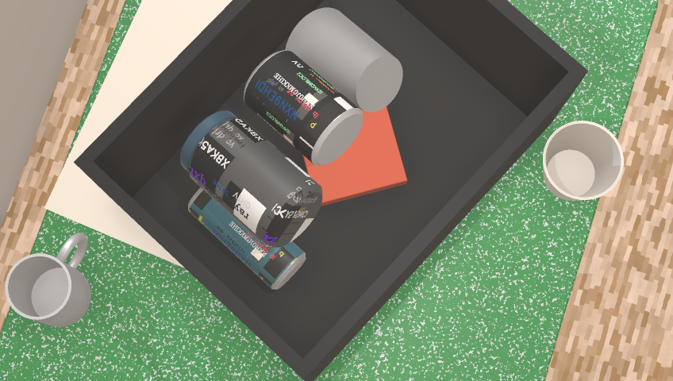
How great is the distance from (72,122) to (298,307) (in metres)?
1.076

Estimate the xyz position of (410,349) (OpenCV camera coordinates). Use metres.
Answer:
(0.081, 0.174, 1.402)

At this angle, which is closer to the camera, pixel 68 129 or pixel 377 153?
pixel 377 153

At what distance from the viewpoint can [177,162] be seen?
1.436 metres

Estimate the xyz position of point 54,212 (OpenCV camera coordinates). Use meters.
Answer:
(-0.315, 0.024, 1.429)

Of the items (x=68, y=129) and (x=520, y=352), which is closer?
(x=520, y=352)

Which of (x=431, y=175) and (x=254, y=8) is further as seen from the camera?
(x=431, y=175)

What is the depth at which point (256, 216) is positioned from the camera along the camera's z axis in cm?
129.0

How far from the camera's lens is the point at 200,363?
1.400 m

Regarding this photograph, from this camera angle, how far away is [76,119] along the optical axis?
92.72 inches

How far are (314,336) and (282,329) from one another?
1.41 inches

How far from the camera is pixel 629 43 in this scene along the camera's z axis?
1.462 meters

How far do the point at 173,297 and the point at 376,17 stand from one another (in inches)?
15.42

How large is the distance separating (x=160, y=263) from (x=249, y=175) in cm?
19.0

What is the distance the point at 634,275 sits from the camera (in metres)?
2.301

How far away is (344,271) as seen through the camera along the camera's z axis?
4.638 feet

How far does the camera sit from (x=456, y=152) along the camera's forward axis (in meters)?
1.437
